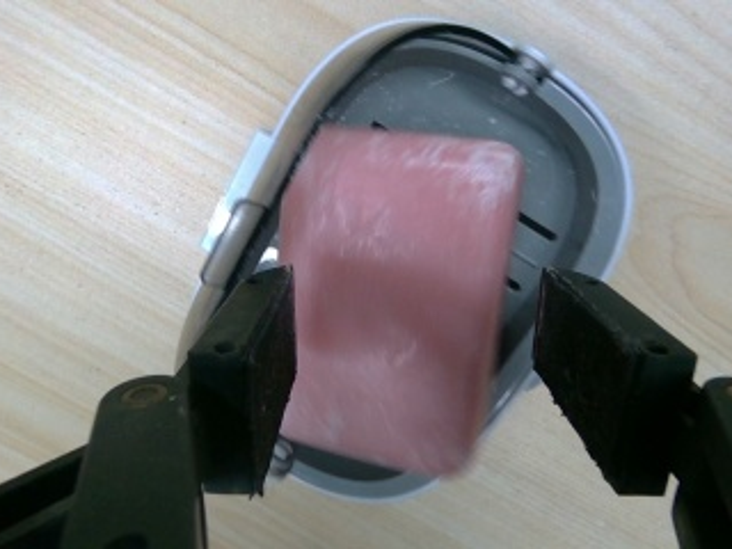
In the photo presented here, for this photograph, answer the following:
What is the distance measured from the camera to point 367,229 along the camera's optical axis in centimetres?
12.1

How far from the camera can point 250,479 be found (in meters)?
0.074

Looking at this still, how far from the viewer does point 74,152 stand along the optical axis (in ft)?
0.569

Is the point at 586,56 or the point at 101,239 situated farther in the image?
the point at 101,239

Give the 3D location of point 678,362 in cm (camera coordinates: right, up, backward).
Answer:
(4.3, -1.2, -6.8)

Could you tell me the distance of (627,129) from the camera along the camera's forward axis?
15.8cm

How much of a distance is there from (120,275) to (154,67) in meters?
0.075

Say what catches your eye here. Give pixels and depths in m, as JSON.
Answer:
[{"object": "grey oval soap dish", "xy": [589, 172], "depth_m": 0.150}]

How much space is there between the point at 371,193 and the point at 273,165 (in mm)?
37

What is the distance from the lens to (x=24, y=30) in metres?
0.164

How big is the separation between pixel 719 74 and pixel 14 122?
0.233 m

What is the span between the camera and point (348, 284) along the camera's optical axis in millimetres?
125

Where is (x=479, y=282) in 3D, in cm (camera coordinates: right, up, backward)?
(2.6, -0.2, -11.2)

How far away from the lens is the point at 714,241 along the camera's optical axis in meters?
0.166

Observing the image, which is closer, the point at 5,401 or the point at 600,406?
the point at 600,406

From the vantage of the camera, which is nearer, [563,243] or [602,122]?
[602,122]

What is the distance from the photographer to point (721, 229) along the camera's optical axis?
6.47 inches

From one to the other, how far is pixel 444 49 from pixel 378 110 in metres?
0.029
